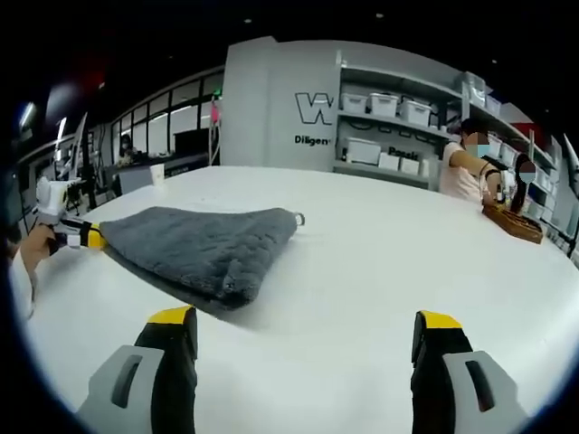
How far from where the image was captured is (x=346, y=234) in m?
0.342

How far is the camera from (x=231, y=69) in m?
2.004

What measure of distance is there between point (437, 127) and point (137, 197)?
3142 mm

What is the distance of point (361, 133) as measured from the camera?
2.252 m

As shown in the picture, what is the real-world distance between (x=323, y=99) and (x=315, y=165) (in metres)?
0.975

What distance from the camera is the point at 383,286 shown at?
0.218 meters

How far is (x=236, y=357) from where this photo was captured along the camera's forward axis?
0.126 metres

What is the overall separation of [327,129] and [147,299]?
8.638ft

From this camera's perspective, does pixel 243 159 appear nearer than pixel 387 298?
No

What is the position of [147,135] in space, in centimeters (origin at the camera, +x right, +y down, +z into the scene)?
(-398.9, -236.1, 340.9)

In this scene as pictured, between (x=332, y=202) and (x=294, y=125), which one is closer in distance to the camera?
(x=332, y=202)

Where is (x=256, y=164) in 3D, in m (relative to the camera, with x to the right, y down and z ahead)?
(-0.609, -0.871, 2.594)

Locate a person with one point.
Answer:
[463, 172]

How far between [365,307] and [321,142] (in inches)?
100.64

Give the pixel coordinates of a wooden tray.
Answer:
(514, 222)

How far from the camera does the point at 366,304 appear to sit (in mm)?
191

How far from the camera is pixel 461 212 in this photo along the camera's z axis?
0.559 metres

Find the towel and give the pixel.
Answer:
(204, 249)

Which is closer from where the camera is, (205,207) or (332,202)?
(205,207)

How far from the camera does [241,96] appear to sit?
7.174 ft
